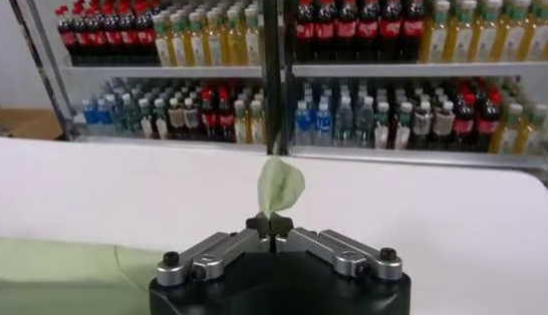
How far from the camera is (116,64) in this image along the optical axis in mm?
1332

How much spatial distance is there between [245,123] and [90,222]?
955mm

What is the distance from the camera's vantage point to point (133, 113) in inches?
56.62

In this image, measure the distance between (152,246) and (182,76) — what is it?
3.287 feet

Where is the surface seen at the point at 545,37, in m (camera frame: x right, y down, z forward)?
(0.829, -0.367, 1.030)

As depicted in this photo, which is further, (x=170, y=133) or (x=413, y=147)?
(x=170, y=133)

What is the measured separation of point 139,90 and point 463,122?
1.33m

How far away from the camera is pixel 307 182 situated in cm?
49.4

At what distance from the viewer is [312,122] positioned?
1.30 meters

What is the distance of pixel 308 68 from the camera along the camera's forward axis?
116.9cm

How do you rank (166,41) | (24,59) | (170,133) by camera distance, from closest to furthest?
(166,41)
(170,133)
(24,59)

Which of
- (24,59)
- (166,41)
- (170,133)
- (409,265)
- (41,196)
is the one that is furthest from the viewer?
(24,59)

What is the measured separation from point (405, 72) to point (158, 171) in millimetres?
918

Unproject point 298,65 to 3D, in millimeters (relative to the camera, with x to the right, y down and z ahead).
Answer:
(85, -327, 1171)

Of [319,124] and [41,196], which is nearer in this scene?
[41,196]

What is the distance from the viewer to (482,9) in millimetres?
1037

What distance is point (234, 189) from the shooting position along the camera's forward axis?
0.49 metres

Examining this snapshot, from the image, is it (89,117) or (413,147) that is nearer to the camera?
(413,147)

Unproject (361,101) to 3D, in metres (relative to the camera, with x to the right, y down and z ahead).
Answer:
(0.325, -0.211, 1.249)

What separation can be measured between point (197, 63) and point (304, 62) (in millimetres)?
415

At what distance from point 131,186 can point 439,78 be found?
1.28 meters

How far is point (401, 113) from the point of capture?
1212 mm

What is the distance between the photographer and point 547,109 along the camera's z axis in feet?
3.68
